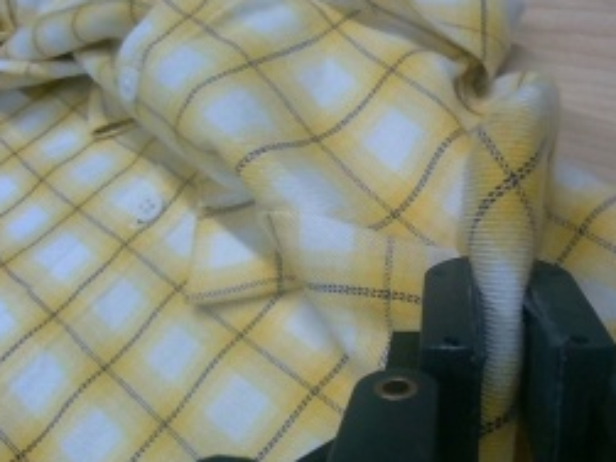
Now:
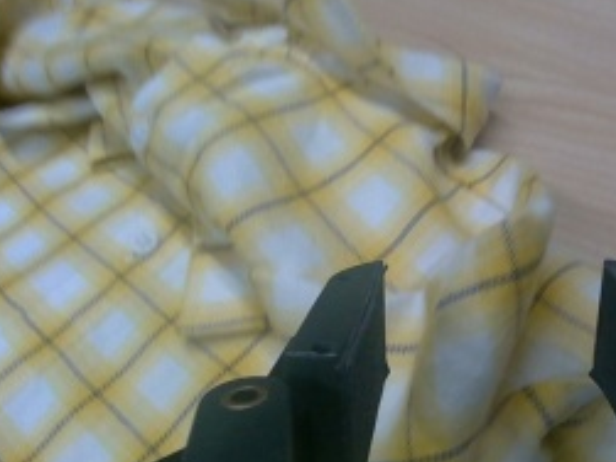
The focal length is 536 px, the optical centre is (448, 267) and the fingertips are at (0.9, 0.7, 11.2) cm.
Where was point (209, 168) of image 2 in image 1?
[208, 110]
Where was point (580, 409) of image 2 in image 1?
out of view
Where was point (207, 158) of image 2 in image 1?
[204, 100]
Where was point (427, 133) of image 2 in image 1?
[445, 60]
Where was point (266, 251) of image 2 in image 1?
[282, 192]
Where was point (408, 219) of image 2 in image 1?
[431, 155]
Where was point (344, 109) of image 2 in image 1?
[352, 40]
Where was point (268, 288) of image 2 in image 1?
[290, 227]
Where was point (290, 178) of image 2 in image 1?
[300, 123]
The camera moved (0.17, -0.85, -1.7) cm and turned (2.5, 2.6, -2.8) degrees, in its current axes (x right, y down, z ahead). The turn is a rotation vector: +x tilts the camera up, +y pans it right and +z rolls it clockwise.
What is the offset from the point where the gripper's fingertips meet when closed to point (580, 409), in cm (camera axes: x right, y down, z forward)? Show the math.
Match in image 1: out of view, so can't triangulate
Estimated depth ≈ 12.8 cm
Right of the camera = (x - centre x) × depth / focal length = (580 - 448) × 12.8 / 536 = 3.2 cm
Down from the camera = (y - centre y) × depth / focal length = (409 - 267) × 12.8 / 536 = 3.4 cm
From the fingertips = (right, down, depth) - fingertips = (3.2, 3.4, 12.8) - (0.9, 0.7, 11.2) = (2.3, 2.7, 1.6) cm
Is that point where the fingertips would close? no
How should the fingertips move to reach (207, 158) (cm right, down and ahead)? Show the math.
Match in image 1: (204, 100)
Lens distortion: small
Corrected for the turn = (204, 100) rotated by (-2.5, -2.6, 2.8) degrees = (186, 110)
Parallax in y = 110 - 158 = -48 px
Pixels from centre = 110 - 267 = -157 px
Depth = (focal length × move down - pixels from centre × move ahead) / parallax = (536 × (-0.85) - (-157) × (-1.7)) / (-48) = (-455.6 - 266.9) / (-48) = -722.5 / (-48) = 15.1 cm
Right of the camera = (x - centre x) × depth / focal length = (207 - 448) × 15.1 / 536 = -6.8 cm
Down from the camera = (y - centre y) × depth / focal length = (158 - 267) × 15.1 / 536 = -3.1 cm
From the fingertips = (right, down, depth) - fingertips = (-6.8, -3.1, 15.1) - (0.9, 0.7, 11.2) = (-7.7, -3.8, 3.9) cm
Is that point where the fingertips would close? no
